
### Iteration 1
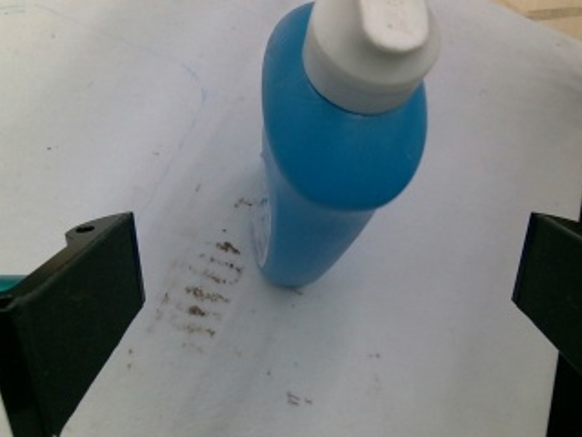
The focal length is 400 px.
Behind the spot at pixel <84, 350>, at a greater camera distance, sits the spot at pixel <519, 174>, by two hundred thirty-nine millimetres.

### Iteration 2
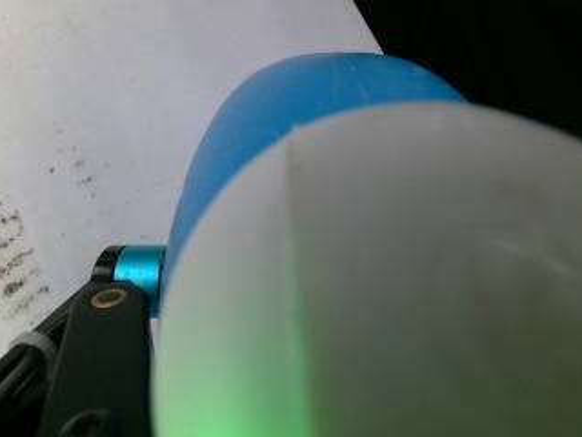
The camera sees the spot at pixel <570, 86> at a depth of two hundred seventy-three millimetres.
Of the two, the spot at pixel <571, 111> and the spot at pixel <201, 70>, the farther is the spot at pixel <571, 111>.
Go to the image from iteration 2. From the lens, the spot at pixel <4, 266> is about two hundred four millimetres away.

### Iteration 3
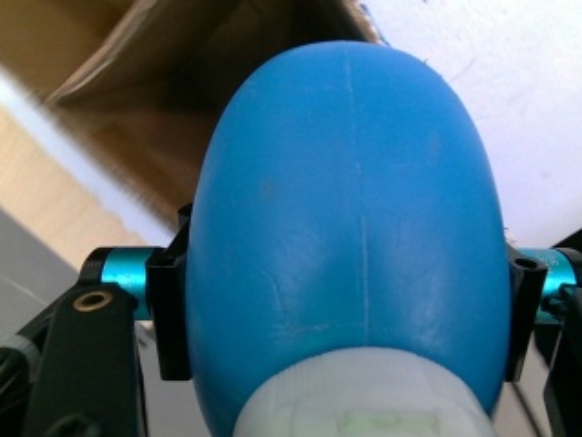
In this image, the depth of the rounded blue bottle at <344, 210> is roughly sixty-eight millimetres.
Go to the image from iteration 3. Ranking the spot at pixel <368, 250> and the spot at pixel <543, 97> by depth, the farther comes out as the spot at pixel <543, 97>.
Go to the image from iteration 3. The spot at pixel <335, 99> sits seventy-five millimetres from the camera.
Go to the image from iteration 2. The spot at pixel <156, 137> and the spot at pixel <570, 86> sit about two hundred seventy-nine millimetres from each other.
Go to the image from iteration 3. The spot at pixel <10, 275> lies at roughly three hundred fifty-three millimetres from the camera.
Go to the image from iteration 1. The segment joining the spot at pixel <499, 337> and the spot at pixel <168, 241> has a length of two hundred thirty-four millimetres.
